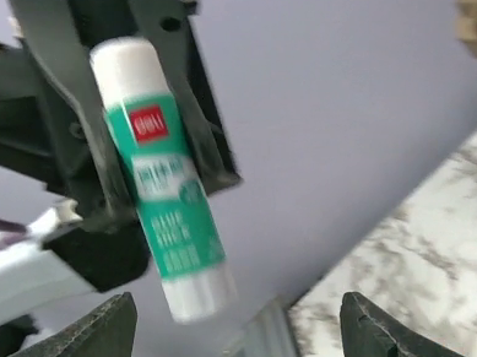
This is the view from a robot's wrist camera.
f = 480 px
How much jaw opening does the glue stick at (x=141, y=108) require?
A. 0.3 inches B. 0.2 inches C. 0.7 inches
C.
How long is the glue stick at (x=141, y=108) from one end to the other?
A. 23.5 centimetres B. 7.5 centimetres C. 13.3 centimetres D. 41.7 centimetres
B.
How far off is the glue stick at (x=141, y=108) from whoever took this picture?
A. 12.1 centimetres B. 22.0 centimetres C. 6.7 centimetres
A.
